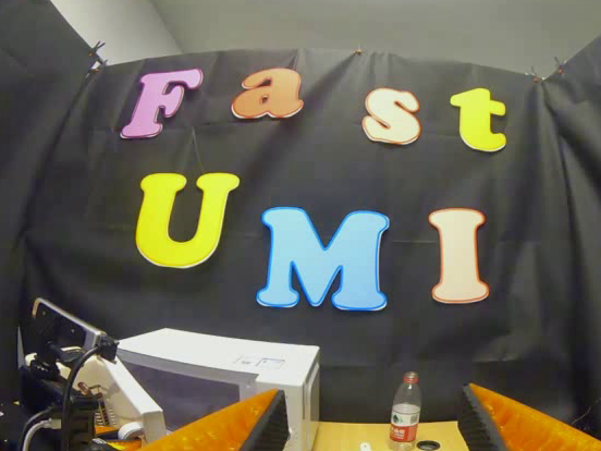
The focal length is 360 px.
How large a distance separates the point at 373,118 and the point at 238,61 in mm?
566

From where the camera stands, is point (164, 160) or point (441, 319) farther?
point (164, 160)

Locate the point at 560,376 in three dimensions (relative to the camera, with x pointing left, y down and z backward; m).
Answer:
(-0.695, 0.473, -0.675)

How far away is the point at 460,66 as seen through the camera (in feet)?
3.456

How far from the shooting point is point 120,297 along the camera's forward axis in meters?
0.934

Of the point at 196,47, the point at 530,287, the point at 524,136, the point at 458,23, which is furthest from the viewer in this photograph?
the point at 196,47

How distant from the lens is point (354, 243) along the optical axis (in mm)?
921

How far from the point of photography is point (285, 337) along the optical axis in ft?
2.855

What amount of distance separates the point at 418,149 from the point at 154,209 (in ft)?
2.674

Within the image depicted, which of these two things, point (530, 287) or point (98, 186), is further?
point (98, 186)

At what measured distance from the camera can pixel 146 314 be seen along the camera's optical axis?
3.007ft

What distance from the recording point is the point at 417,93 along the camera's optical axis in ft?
3.391

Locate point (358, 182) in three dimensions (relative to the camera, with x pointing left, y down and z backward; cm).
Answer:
(-16.1, -13.9, -96.5)

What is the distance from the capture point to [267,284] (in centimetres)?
91.1

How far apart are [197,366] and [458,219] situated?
30.66 inches

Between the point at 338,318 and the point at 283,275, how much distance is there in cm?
19.3

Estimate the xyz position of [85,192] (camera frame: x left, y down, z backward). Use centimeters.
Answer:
(75.6, -13.9, -104.6)

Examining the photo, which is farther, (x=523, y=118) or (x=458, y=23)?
(x=458, y=23)

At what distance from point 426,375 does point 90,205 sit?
118.7 cm

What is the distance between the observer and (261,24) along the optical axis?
7.377 ft

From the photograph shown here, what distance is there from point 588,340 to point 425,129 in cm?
84.6

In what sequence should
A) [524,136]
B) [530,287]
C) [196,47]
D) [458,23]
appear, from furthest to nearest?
1. [196,47]
2. [458,23]
3. [524,136]
4. [530,287]

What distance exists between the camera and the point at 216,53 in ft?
3.847
